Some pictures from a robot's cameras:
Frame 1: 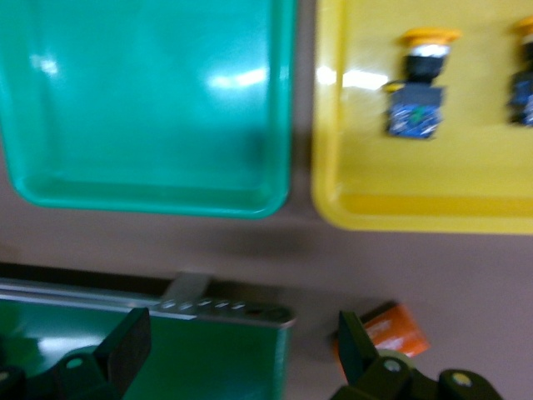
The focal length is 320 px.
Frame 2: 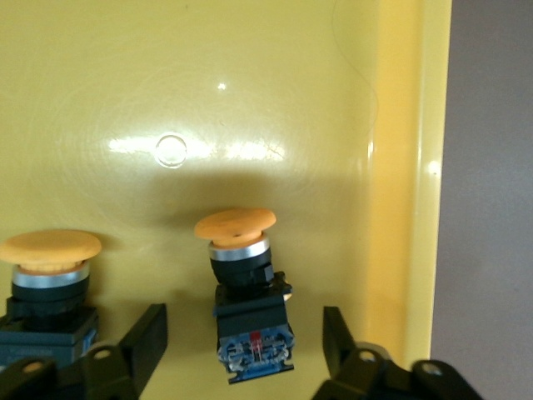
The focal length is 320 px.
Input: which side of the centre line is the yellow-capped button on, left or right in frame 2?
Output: left
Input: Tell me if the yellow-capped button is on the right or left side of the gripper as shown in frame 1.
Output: right
